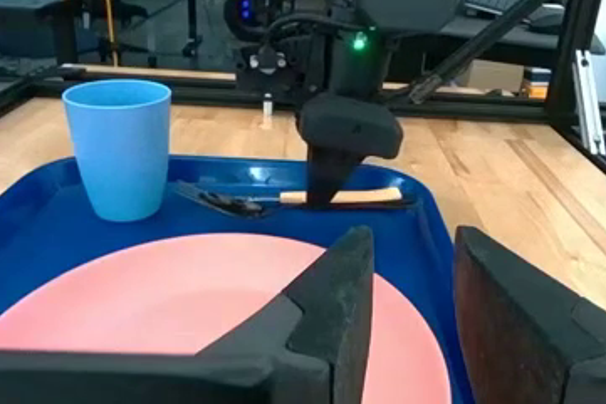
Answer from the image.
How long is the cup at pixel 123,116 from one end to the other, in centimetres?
11.7 cm
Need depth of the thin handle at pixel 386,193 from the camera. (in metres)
0.510 m
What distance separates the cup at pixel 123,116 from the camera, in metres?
0.406 m
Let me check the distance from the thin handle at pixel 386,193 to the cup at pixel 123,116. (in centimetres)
23.6 cm
